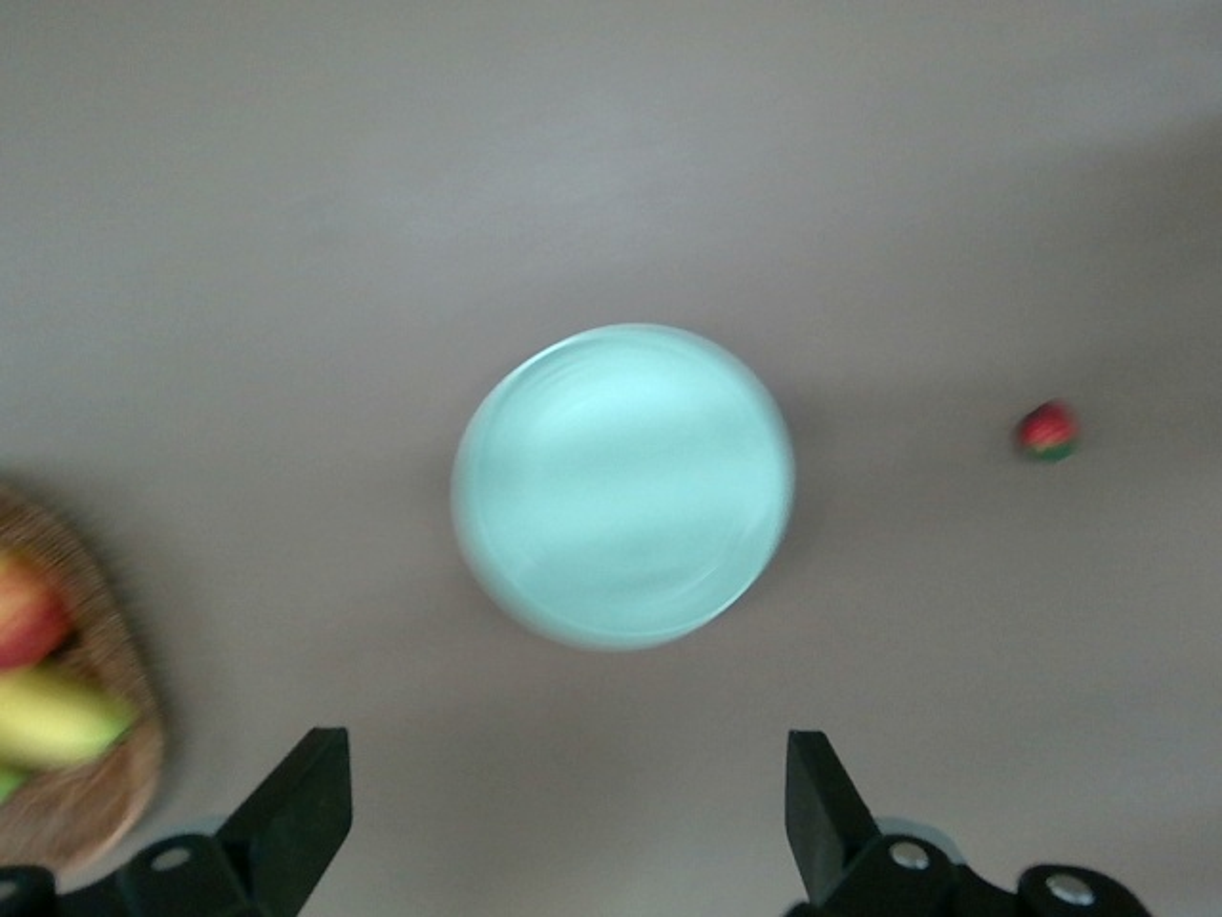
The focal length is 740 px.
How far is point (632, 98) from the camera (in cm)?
42.4
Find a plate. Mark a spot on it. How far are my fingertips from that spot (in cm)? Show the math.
Where the fingertips would meet: at (570, 746), depth ~ 16.4 cm
Plate: at (621, 488), depth ~ 47.0 cm
Ahead = object depth - fingertip depth = 47.0 - 16.4 = 30.6 cm
Right of the fingertips ~ 1.3 cm
Down from the fingertips ~ -4.9 cm
Total distance = sqrt(ahead**2 + right**2 + down**2) = sqrt(30.6**2 + 1.3**2 + (-4.9)**2) = 31.0 cm
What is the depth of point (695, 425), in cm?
46.2
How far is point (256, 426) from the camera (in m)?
0.461
